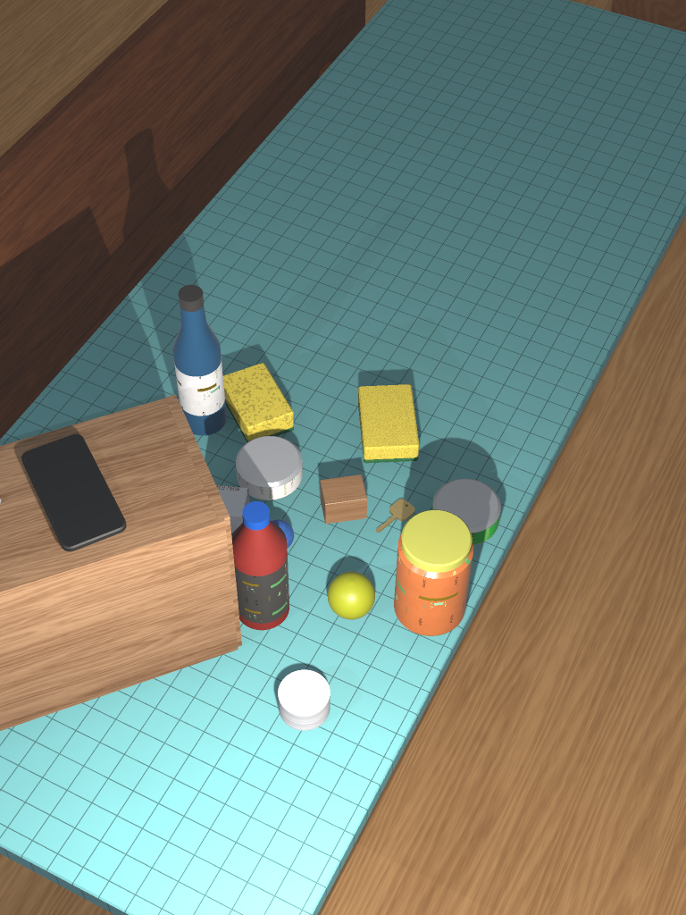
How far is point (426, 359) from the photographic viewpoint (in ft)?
6.121

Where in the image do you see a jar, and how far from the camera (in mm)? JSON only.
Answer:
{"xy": [432, 573], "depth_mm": 1479}

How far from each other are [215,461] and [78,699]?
38.1 centimetres

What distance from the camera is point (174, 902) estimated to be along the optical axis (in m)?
1.373

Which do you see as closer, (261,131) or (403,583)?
(403,583)

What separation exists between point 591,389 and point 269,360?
450mm

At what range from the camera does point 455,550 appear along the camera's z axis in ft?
4.853

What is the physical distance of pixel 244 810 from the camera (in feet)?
4.718

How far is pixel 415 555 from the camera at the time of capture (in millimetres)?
1475

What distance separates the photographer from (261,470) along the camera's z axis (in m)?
1.692

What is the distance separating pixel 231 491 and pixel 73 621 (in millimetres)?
333

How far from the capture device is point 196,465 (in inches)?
55.76

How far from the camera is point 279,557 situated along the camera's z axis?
148.7 centimetres

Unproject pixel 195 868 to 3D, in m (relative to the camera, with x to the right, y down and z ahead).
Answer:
(-0.155, 0.431, 1.396)

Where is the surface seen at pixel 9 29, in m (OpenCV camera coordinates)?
(-0.912, -1.170, 3.643)

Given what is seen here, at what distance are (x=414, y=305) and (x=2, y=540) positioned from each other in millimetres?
796

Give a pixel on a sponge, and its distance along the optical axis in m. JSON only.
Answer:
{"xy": [257, 403], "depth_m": 1.762}

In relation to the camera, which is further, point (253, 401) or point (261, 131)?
point (261, 131)

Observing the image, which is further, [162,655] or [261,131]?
[261,131]
